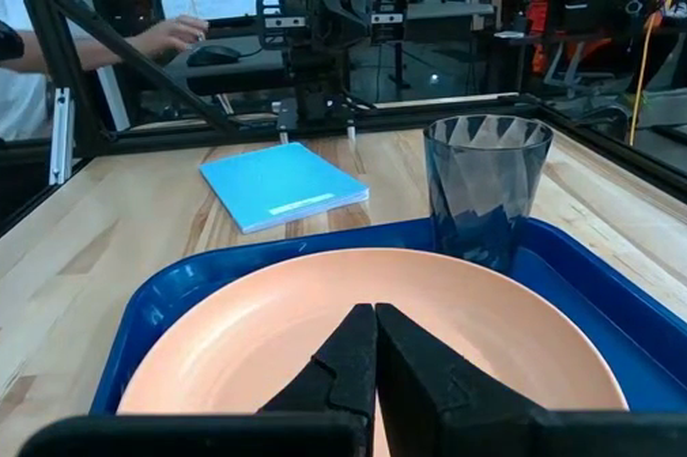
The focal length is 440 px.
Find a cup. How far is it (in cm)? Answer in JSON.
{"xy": [486, 150], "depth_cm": 29.2}
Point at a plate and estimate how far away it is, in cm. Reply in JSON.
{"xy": [236, 348], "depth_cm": 30.0}
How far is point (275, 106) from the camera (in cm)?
84.0
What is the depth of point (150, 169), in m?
0.642
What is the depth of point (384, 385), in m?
0.088
